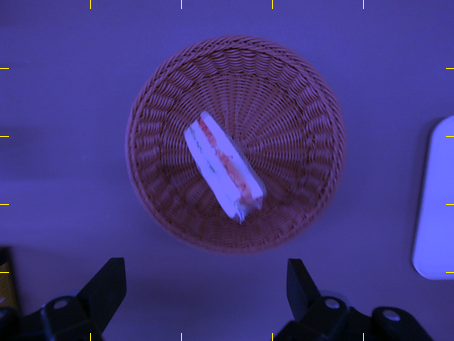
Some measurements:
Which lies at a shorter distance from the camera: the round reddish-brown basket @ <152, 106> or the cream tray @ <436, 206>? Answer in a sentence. It looks like the round reddish-brown basket is nearer.
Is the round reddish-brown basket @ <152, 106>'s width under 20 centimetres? No.
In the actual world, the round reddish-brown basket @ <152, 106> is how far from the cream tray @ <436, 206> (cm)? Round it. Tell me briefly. Best guess: 46 centimetres.
